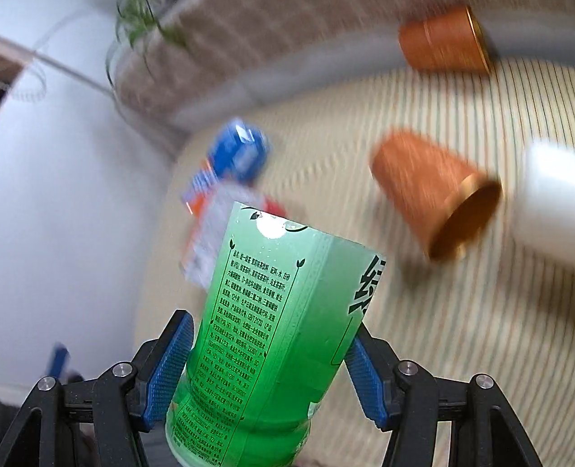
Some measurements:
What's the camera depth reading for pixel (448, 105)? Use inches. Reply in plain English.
Close to 8.4 in.
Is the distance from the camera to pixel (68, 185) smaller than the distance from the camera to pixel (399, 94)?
No.
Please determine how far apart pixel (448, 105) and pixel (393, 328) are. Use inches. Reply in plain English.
roughly 8.2 in
